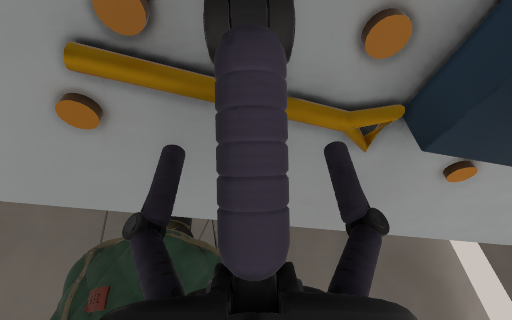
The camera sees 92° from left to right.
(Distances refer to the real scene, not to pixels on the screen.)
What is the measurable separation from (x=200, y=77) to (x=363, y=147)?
0.14 meters

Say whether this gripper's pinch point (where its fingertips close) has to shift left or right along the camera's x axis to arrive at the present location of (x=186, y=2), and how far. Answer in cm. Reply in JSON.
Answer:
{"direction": "left", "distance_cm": 3.5}

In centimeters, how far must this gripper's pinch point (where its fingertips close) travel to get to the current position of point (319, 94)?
6.8

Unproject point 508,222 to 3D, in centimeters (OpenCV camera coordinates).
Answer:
(36.6, 9.0, 36.0)

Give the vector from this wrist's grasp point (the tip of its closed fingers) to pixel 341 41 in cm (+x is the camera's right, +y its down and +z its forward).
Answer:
(5.2, -4.5, 1.6)

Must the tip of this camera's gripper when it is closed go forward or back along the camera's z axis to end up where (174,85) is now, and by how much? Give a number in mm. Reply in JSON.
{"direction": "forward", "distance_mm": 19}

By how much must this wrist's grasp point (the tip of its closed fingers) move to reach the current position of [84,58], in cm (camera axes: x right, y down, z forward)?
(-9.3, -3.1, 0.6)

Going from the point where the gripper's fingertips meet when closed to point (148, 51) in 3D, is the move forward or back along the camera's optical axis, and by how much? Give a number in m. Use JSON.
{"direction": "forward", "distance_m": 0.018}

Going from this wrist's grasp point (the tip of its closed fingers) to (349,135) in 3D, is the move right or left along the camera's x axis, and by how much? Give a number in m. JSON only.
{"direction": "right", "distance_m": 0.072}

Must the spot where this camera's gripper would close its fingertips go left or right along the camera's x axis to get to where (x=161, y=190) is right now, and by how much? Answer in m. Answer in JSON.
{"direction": "left", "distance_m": 0.047}

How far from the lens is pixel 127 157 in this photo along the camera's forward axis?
226 millimetres

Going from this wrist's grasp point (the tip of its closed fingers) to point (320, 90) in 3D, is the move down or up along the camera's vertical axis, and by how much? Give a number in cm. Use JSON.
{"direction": "up", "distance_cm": 2.4}

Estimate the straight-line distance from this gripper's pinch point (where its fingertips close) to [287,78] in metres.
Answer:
0.05

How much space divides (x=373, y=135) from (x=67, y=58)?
0.21 meters

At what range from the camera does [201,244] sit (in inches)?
24.28

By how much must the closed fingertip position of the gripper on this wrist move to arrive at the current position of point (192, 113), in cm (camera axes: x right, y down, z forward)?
(-4.7, -1.1, 5.7)

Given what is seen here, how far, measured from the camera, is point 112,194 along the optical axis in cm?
27.6

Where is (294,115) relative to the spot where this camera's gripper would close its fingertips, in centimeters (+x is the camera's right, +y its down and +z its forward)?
(2.8, -0.6, 4.0)

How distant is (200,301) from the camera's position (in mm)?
41
